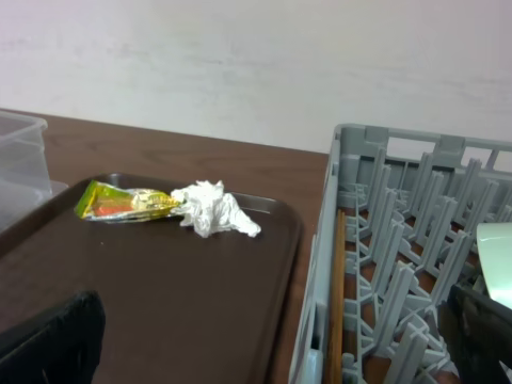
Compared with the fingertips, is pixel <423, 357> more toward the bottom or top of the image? bottom
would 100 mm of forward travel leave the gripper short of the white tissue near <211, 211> yep
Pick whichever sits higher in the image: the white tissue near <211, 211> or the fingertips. the white tissue near <211, 211>
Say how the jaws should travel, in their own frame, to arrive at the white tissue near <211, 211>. left 63 mm, down 110 mm, forward 269 mm
